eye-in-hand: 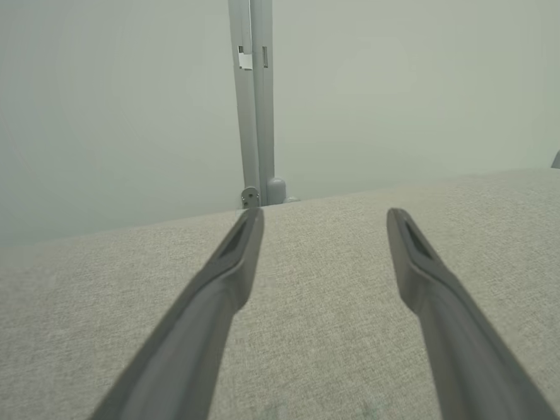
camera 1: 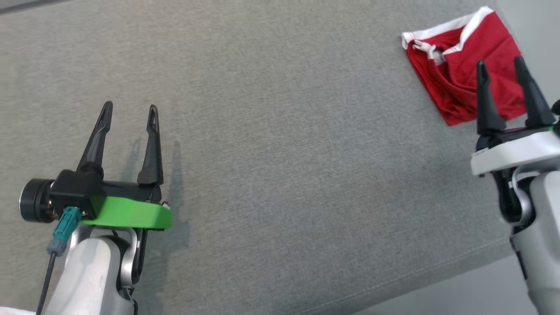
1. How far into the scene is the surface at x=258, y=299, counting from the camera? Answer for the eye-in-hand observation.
220 mm
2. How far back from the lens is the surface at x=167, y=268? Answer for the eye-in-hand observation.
255 mm
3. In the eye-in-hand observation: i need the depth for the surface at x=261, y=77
556 mm
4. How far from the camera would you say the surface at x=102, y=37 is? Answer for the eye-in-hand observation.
460 mm
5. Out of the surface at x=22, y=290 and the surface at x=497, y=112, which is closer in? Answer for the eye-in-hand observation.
The surface at x=22, y=290
